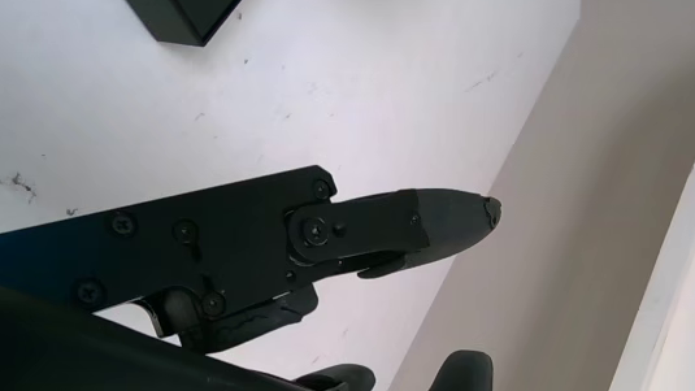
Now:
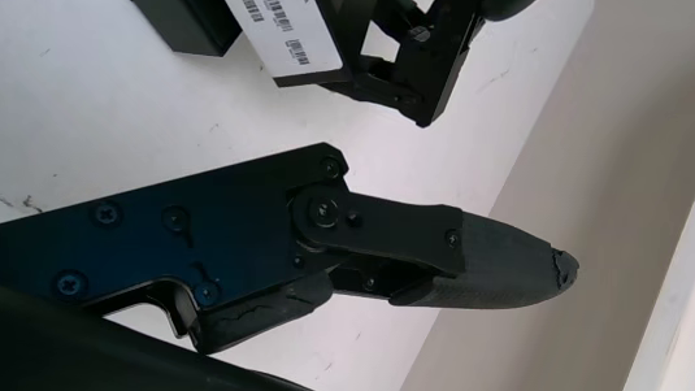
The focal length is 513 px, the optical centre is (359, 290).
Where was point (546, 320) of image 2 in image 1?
[534, 319]
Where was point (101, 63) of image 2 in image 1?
[89, 49]
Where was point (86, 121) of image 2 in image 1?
[74, 105]
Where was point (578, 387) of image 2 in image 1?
[566, 386]
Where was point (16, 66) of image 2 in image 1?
[6, 49]
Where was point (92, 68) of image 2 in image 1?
[80, 54]
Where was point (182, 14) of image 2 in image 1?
[165, 4]
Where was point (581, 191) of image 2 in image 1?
[569, 194]
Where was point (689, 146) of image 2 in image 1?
[674, 150]
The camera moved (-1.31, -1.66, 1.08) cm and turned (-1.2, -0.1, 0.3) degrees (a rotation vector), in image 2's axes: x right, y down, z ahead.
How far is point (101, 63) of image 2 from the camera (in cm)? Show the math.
In image 1: (89, 49)
Lens distortion: small
Corrected for the turn = (89, 49) rotated by (1.2, 0.1, -0.3) degrees = (86, 37)
Parallax in y = 37 - 63 = -26 px
Pixels from centre = 37 - 290 = -253 px
Depth = (focal length * move down - pixels from centre * move ahead) / parallax = (513 * (-1.66) - (-253) * 1.08) / (-26) = (-851.58 - (-273.24)) / (-26) = -578.34 / (-26) = 22.2 cm
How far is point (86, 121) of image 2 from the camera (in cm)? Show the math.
In image 1: (74, 105)
Lens distortion: small
Corrected for the turn = (74, 105) rotated by (1.2, 0.1, -0.3) degrees = (72, 94)
Parallax in y = 94 - 121 = -27 px
Pixels from centre = 94 - 290 = -196 px
Depth = (focal length * move down - pixels from centre * move ahead) / parallax = (513 * (-1.66) - (-196) * 1.08) / (-27) = (-851.58 - (-211.68)) / (-27) = -639.9 / (-27) = 23.7 cm
